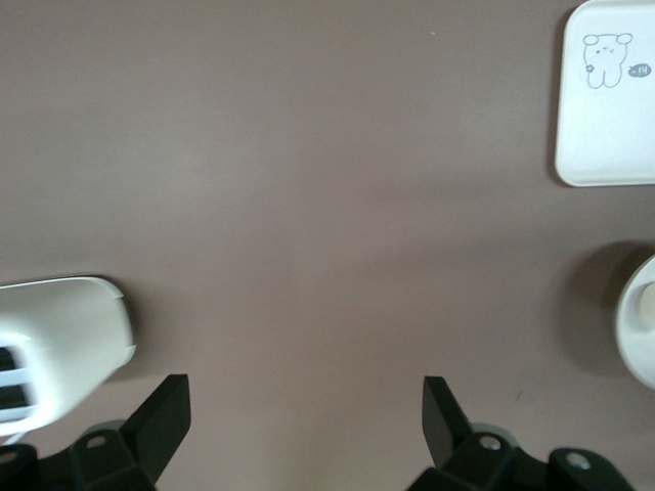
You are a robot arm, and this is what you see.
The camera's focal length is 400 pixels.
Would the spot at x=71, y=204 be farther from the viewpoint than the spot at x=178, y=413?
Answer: yes
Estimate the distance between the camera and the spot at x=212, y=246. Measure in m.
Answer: I'd say 0.532 metres.
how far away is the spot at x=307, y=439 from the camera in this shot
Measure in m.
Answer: Depth: 0.590 metres.
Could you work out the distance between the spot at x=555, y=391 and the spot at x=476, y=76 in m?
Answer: 0.460 metres or so.
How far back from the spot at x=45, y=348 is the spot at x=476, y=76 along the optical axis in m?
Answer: Estimated 0.102 metres.
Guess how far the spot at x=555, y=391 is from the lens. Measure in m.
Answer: About 0.580 metres.
